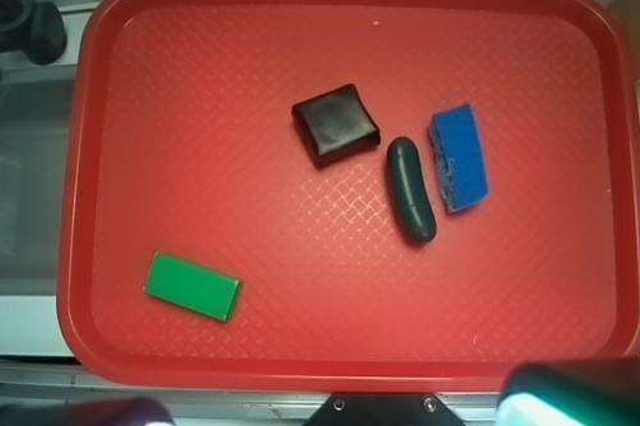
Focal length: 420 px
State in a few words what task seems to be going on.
Possibly picking objects from a tray
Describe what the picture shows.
A red tray seen from above holds a green block, a black block-like object, a dark rounded elongated object and a blue sponge-like block, with parts of a gripper at the bottom edge.
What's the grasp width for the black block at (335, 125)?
4.6 cm
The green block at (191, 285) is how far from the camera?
27.8 cm
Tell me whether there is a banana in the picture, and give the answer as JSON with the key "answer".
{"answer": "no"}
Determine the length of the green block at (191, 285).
6.2 cm
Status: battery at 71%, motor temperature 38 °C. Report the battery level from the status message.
The battery is at 71%.
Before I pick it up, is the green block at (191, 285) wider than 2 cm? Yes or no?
Yes
